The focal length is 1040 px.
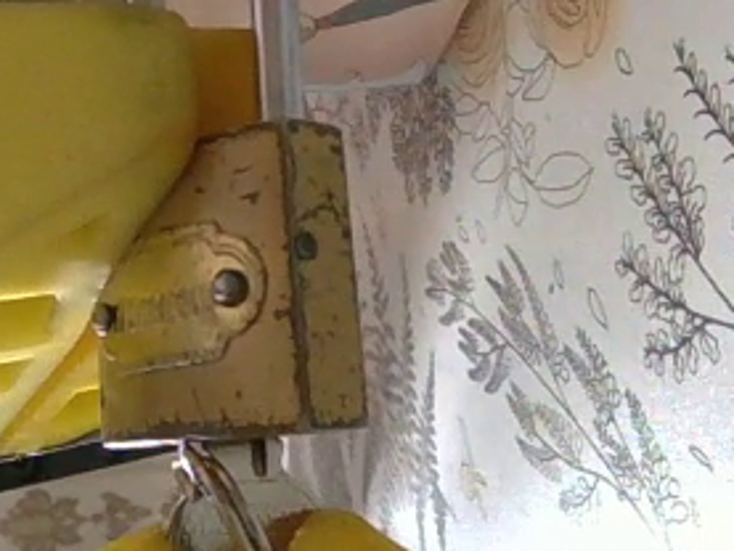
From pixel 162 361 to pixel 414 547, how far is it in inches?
7.91

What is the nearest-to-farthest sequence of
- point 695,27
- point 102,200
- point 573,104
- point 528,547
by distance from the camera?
1. point 102,200
2. point 695,27
3. point 573,104
4. point 528,547

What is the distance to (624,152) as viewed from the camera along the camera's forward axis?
144 millimetres

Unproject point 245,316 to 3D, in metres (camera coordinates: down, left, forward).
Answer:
(0.003, 0.010, 0.087)

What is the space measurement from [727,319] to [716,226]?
11mm

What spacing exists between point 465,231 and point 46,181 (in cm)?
13.5

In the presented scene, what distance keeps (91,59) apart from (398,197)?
0.173 meters

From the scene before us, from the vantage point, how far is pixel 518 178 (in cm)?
18.0

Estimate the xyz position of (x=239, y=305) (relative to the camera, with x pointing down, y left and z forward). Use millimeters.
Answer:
(2, 11, 87)

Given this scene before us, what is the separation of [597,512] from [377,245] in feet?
0.419

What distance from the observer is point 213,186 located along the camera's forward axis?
3.49 inches

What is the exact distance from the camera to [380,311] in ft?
0.942

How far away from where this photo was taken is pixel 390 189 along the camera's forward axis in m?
0.263

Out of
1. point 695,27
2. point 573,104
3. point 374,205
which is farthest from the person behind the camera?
point 374,205

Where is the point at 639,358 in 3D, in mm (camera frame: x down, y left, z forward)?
(11, -36, 147)

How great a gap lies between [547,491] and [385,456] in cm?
11.9

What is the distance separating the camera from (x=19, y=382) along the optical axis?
0.109m

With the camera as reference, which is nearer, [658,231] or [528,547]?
[658,231]

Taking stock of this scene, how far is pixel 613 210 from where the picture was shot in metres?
0.149

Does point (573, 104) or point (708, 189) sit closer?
point (708, 189)

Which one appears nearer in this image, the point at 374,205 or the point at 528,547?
the point at 528,547

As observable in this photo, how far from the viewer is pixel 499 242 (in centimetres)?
19.2

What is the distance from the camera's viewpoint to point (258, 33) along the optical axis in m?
0.090
